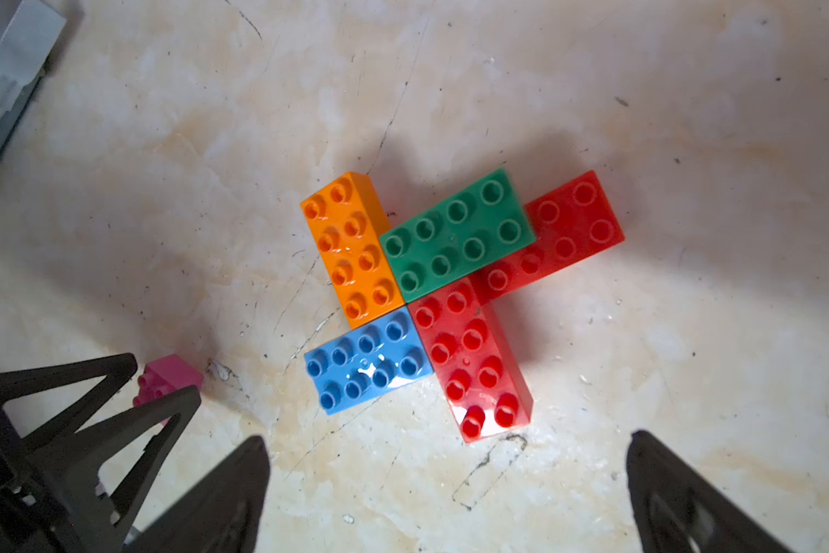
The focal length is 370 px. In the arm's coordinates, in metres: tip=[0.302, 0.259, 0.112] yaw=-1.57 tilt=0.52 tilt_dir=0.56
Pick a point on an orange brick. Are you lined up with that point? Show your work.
Orange brick: pixel (344, 212)
Going straight down, the gripper lands at: (485, 378)
Error right in the image ≈ -0.067 m
Error up in the image ≈ 0.066 m
Image right, in the arm's axes = (cos(yaw), sin(yaw)) = (cos(-1.57), sin(-1.57)) = (0.001, -1.000)
Image up, in the arm's axes = (-sin(yaw), cos(yaw)) = (1.000, 0.001)
Move = error right × image right + error up × image up = -0.067 × (0.001, -1.000) + 0.066 × (1.000, 0.001) = (0.066, 0.067) m
Goal = tip + move = (0.302, 0.259) + (0.066, 0.067) = (0.368, 0.326) m
Distance to move = √(0.066² + 0.067²) = 0.094 m
Lined up (within 0.02 m)? 0.094 ≥ 0.02, so no
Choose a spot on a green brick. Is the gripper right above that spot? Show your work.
Green brick: pixel (475, 226)
Going straight down, the gripper lands at: (485, 378)
Error right in the image ≈ -0.005 m
Error up in the image ≈ 0.059 m
Image right, in the arm's axes = (cos(yaw), sin(yaw)) = (cos(-1.57), sin(-1.57)) = (0.001, -1.000)
Image up, in the arm's axes = (-sin(yaw), cos(yaw)) = (1.000, 0.001)
Move = error right × image right + error up × image up = -0.005 × (0.001, -1.000) + 0.059 × (1.000, 0.001) = (0.059, 0.005) m
Goal = tip + move = (0.302, 0.259) + (0.059, 0.005) = (0.361, 0.264) m
Distance to move = √(0.059² + 0.005²) = 0.059 m
Lined up (within 0.02 m)? 0.059 ≥ 0.02, so no
